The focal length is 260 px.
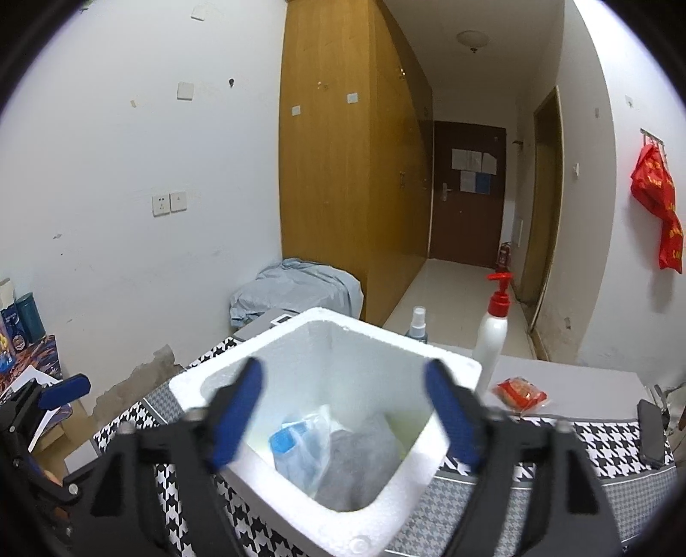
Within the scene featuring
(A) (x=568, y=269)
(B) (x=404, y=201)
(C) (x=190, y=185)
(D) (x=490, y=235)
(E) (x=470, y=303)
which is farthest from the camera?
(D) (x=490, y=235)

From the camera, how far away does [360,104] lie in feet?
3.666

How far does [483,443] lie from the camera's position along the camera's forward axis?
6.1cm

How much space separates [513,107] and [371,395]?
409.7 centimetres

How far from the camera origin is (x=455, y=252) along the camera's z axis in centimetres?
356.1

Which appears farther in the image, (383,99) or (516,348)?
(516,348)

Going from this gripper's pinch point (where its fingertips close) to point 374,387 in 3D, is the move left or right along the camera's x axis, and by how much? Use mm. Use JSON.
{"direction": "right", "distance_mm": 29}

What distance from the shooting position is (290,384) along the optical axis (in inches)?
9.61

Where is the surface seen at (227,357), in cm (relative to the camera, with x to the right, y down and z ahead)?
(-9.4, 5.4, 19.3)

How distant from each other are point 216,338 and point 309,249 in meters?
0.760

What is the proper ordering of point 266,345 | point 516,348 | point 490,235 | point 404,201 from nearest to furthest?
1. point 266,345
2. point 516,348
3. point 404,201
4. point 490,235

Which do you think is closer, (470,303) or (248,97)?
(248,97)

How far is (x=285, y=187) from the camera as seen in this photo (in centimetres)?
149.2

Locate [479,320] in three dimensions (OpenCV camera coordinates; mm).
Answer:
(1191, 250, 2065)

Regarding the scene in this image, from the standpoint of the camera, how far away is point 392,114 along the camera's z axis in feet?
4.687

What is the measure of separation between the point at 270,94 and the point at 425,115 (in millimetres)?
2050

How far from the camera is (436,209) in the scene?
136.42 inches

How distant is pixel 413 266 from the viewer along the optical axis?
2797 millimetres

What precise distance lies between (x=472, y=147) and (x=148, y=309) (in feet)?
12.729

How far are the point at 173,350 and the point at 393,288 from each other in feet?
5.415

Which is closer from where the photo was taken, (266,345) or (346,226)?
(266,345)

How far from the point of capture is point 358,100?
1.113 m

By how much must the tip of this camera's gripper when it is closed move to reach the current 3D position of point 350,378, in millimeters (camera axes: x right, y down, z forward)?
(7, 51, 126)

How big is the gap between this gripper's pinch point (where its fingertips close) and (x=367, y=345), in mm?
105

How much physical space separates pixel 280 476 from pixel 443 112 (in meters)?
4.079

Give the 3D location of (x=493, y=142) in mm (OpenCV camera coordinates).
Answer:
(2055, -2034, 2733)

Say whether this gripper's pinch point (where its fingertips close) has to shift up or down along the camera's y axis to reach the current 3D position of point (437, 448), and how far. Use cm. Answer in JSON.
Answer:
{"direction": "down", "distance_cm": 4.9}
